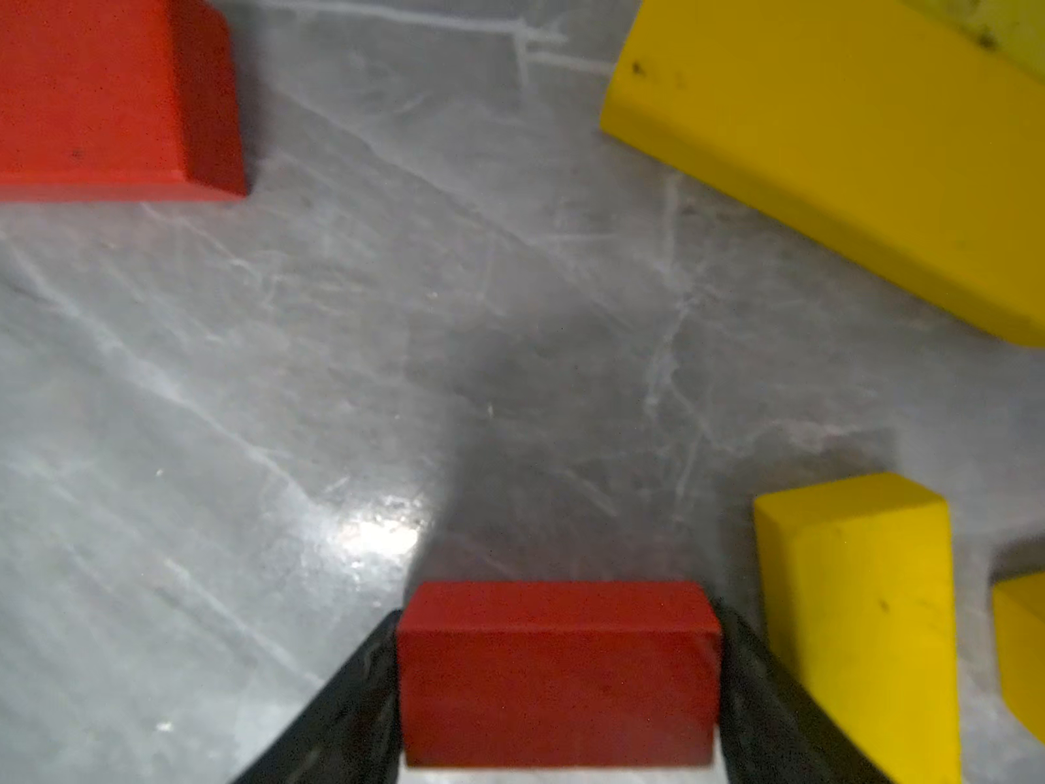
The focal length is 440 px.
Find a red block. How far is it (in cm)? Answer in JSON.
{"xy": [547, 673], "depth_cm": 7.9}
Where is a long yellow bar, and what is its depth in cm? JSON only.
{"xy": [843, 112], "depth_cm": 6.8}
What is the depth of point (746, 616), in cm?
9.6
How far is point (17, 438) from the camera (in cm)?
9.0
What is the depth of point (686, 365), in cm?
8.8
